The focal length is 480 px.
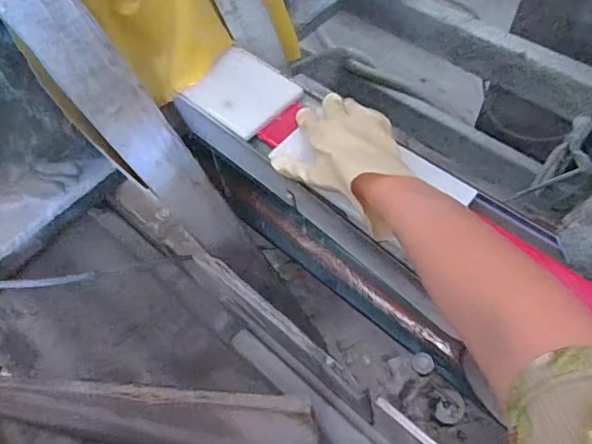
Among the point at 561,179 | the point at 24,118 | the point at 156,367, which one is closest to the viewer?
the point at 24,118

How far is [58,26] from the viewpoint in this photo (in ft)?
1.45

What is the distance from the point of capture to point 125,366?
1.23m

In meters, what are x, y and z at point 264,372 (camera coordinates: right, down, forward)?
(-0.066, 0.315, 1.003)

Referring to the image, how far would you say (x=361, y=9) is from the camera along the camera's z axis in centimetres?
124.4

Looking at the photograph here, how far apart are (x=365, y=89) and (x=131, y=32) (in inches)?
37.83

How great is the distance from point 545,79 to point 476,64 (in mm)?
170

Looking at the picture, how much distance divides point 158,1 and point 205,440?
93.3 centimetres

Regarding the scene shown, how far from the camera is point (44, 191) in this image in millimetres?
584

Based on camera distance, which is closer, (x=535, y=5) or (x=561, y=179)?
(x=561, y=179)

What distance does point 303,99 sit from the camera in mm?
581

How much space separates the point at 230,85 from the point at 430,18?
0.70 m

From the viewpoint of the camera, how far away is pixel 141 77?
0.58 meters

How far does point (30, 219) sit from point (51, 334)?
0.84 m

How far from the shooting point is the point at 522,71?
100.9 centimetres

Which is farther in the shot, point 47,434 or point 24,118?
point 47,434

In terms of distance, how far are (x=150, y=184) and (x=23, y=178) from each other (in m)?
0.15

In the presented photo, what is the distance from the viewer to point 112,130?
53.2 cm

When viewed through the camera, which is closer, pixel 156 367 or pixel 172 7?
pixel 172 7

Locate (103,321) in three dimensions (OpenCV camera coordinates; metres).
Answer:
(-0.515, 0.267, 1.279)

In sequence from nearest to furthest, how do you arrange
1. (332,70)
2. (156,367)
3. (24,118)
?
1. (24,118)
2. (156,367)
3. (332,70)

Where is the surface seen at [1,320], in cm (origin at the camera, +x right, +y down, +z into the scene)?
(-79.6, 26.6, 129.1)

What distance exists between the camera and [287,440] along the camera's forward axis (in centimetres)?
108.7
